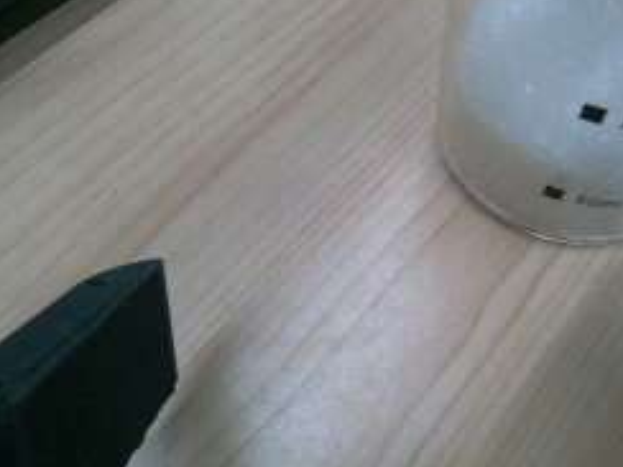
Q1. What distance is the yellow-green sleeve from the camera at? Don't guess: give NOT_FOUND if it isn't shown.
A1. NOT_FOUND

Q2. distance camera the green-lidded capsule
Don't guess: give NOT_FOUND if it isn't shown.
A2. NOT_FOUND

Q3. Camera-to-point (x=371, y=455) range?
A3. The camera is 7.9 centimeters from point (x=371, y=455).

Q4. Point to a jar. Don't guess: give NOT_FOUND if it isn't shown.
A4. (x=598, y=93)

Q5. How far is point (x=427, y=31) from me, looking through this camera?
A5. 12.0 centimeters.

